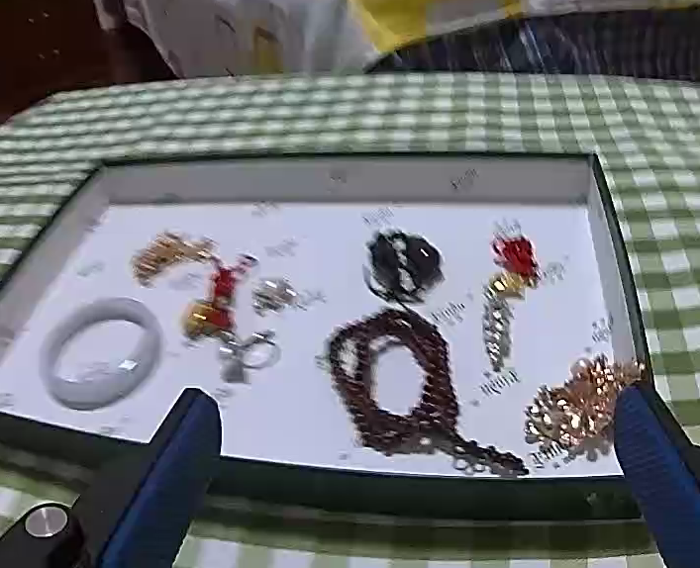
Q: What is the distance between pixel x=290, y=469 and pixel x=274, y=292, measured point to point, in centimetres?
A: approximately 13.6cm
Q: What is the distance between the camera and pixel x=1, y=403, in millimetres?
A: approximately 284mm
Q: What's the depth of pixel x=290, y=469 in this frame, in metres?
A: approximately 0.203m
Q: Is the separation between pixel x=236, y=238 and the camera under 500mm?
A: yes
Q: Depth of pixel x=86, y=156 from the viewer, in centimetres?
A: approximately 52.6cm
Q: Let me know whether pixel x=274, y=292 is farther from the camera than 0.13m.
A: yes
